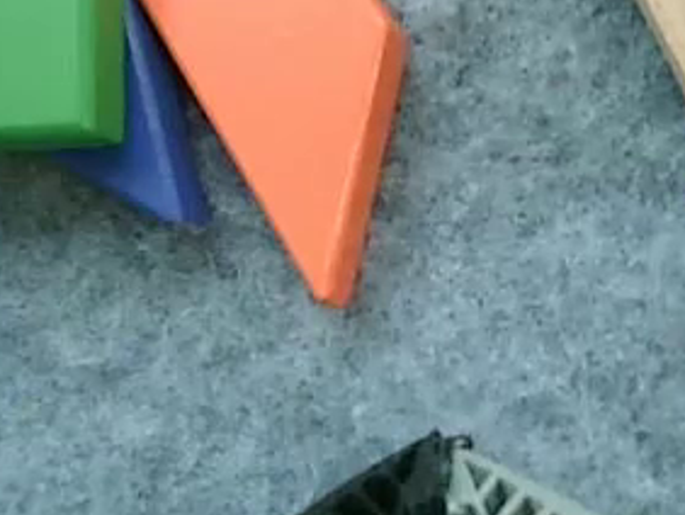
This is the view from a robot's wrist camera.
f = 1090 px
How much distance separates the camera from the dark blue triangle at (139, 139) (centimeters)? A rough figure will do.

The camera is 14 cm from the dark blue triangle at (139, 139).

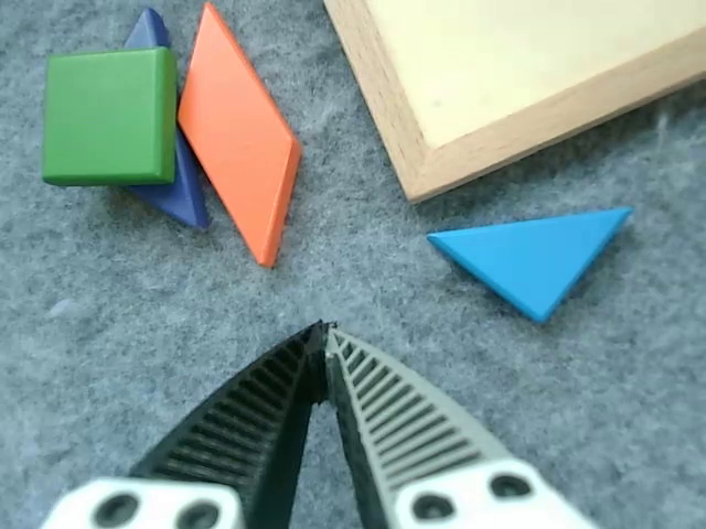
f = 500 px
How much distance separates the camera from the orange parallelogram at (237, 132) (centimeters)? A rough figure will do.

The camera is 13 cm from the orange parallelogram at (237, 132).

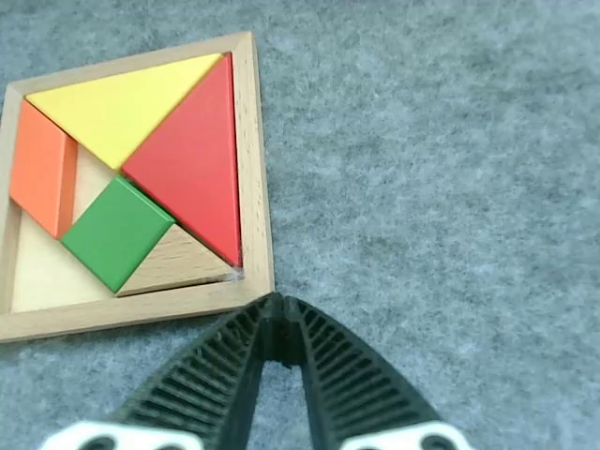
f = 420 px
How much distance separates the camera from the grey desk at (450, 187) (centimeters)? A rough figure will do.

The camera is 15 cm from the grey desk at (450, 187).

